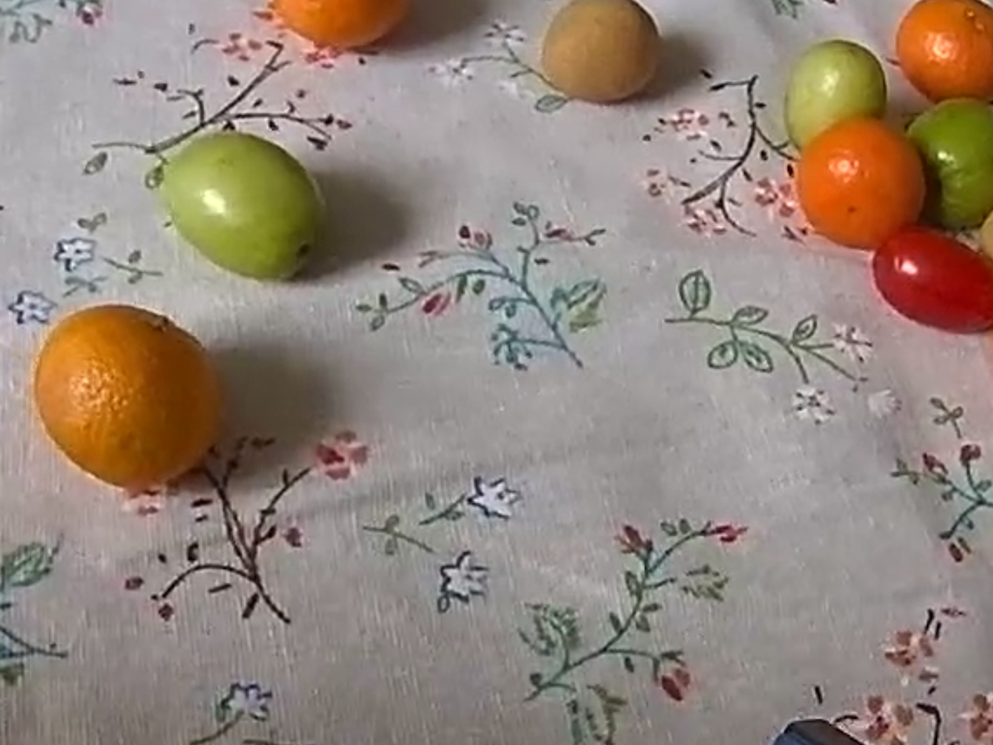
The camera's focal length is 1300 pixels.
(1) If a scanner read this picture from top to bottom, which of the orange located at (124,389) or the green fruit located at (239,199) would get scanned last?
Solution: The orange.
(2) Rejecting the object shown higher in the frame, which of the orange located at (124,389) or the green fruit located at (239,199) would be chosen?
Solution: The orange.
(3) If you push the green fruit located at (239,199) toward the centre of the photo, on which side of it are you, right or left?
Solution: Left.
